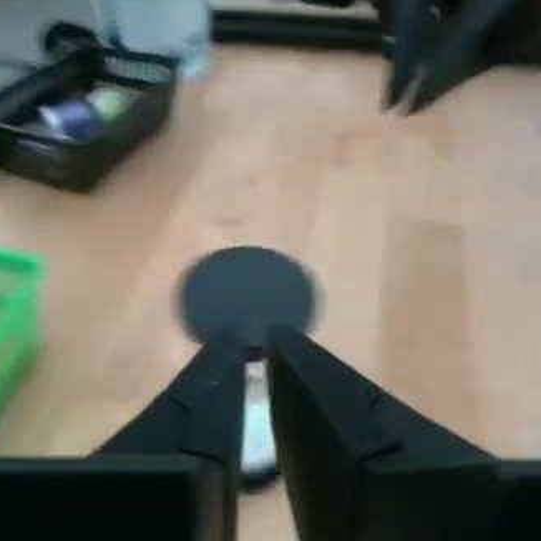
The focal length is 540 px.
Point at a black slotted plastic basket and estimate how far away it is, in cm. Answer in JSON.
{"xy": [68, 165], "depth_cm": 37.3}
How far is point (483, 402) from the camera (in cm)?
25.1
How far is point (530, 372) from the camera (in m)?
0.262
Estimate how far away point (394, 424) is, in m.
0.065
